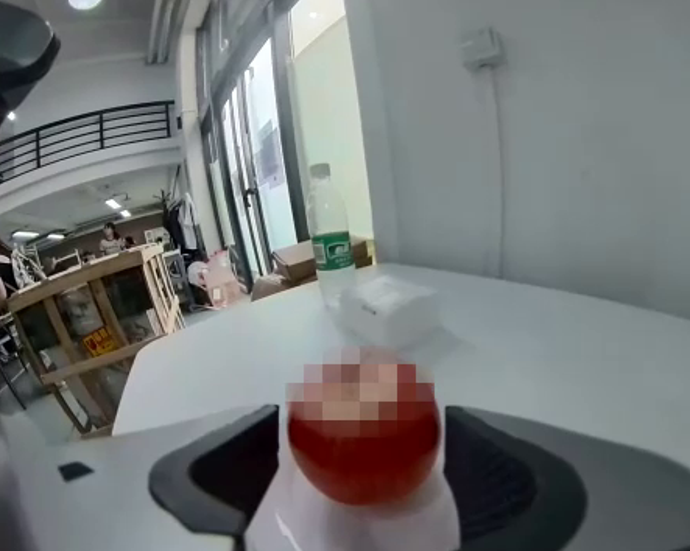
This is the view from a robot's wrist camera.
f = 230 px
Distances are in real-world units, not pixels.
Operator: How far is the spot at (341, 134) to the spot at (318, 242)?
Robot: 1.06 m.
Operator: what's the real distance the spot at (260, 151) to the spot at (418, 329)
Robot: 2.07 m.
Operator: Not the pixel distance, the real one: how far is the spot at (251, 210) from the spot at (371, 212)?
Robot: 1.84 m.
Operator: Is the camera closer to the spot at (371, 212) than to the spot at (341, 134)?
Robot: Yes.
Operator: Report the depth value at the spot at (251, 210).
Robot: 2.17 m.
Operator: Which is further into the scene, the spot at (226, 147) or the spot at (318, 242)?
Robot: The spot at (226, 147).
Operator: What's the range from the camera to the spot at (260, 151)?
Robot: 1.82 m.
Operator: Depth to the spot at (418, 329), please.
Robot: 0.26 m.
